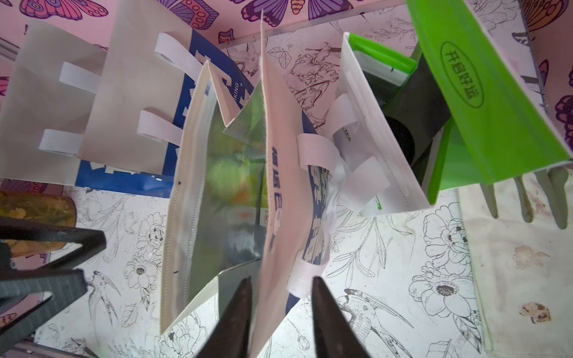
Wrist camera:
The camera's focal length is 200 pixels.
How far does the camera sit from the point at (385, 299)? I need it in millimetres. Number only.
334
Depth check: is the point at (82, 44) in front of the green bag at (483, 108) from the camera's point of view?
No
So how far away from us is the point at (371, 268) in this picture? I need it in millimetres. Number only.
347
At what distance from the camera does the point at (44, 173) appear? I need it in millimetres. Number only.
264
What distance is the point at (414, 338) from the camera at? I need it in millimetres. Number only.
315
Who's farther from the camera here, the point at (276, 17) or the point at (253, 282)?
point at (276, 17)
